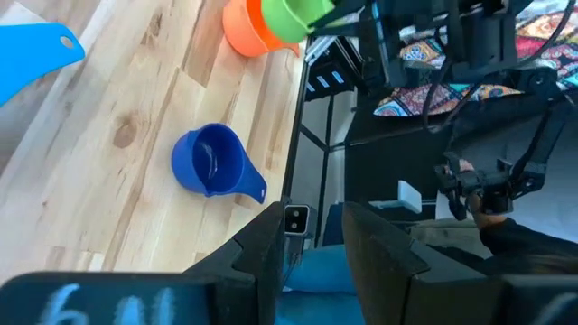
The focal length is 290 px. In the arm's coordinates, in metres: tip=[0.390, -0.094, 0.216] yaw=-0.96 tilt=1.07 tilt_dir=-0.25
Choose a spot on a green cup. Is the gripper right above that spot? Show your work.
Green cup: pixel (290, 14)
Going straight down, the gripper lands at: (80, 231)
Error right in the picture ≈ 0.128 m
Error up in the picture ≈ 0.242 m
Picture right, in the arm's axes = (cos(yaw), sin(yaw)) = (cos(-0.96), sin(-0.96)) = (0.574, -0.819)
Picture up, in the arm's axes = (-sin(yaw), cos(yaw)) = (0.819, 0.574)
Move = error right * picture right + error up * picture up = 0.128 * (0.574, -0.819) + 0.242 * (0.819, 0.574) = (0.272, 0.034) m
Target = tip + move = (0.390, -0.094) + (0.272, 0.034) = (0.662, -0.060) m
Length of the move = sqrt(0.272^2 + 0.034^2) = 0.274 m
Lined up (within 0.02 m)? 0.274 >= 0.02, so no
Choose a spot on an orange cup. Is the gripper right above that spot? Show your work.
Orange cup: pixel (251, 39)
Going straight down, the gripper lands at: (80, 231)
Error right in the picture ≈ 0.135 m
Error up in the picture ≈ 0.245 m
Picture right, in the arm's axes = (cos(yaw), sin(yaw)) = (cos(-0.96), sin(-0.96)) = (0.574, -0.819)
Picture up, in the arm's axes = (-sin(yaw), cos(yaw)) = (0.819, 0.574)
Move = error right * picture right + error up * picture up = 0.135 * (0.574, -0.819) + 0.245 * (0.819, 0.574) = (0.278, 0.030) m
Target = tip + move = (0.390, -0.094) + (0.278, 0.030) = (0.668, -0.064) m
Length of the move = sqrt(0.278^2 + 0.030^2) = 0.280 m
Lined up (within 0.02 m)? 0.280 >= 0.02, so no
